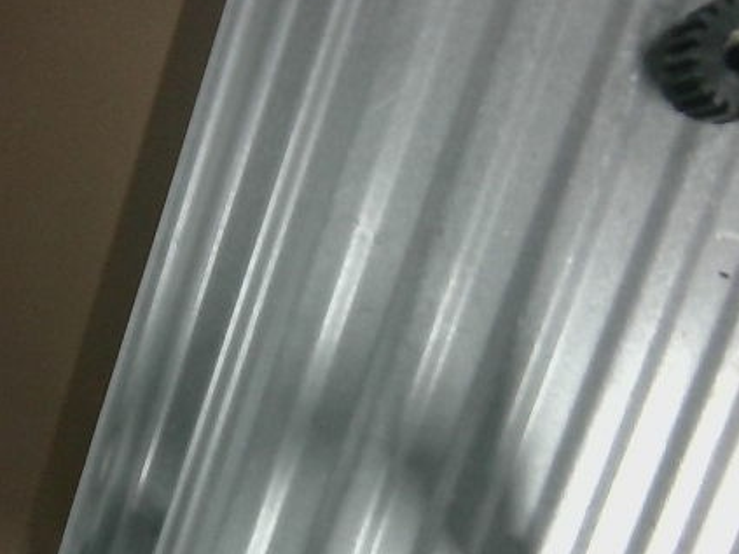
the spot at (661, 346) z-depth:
15.5 centimeters
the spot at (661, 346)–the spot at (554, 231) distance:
3.0 centimeters
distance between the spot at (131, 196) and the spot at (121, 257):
1.1 centimeters
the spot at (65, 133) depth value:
14.3 centimeters
